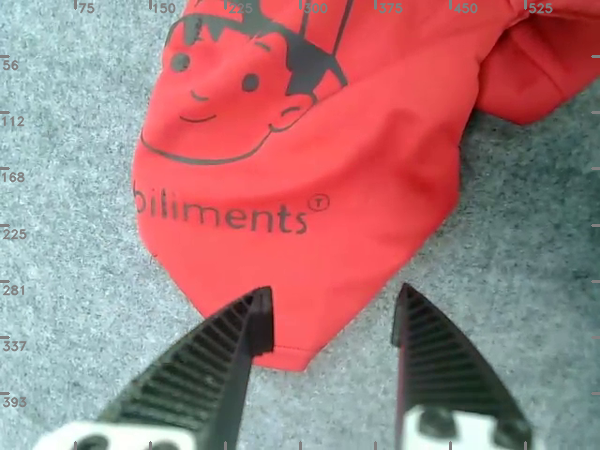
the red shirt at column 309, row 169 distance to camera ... 209 mm.
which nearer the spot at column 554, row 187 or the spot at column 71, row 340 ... The spot at column 554, row 187.
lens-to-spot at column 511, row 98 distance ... 195 mm.
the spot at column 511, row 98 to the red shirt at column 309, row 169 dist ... 98 mm.
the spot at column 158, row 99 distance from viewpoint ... 215 mm.
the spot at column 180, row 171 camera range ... 224 mm.
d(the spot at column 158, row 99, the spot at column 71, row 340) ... 173 mm.
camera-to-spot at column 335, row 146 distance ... 201 mm.
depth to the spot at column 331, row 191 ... 212 mm.
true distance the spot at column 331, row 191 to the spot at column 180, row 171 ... 81 mm.
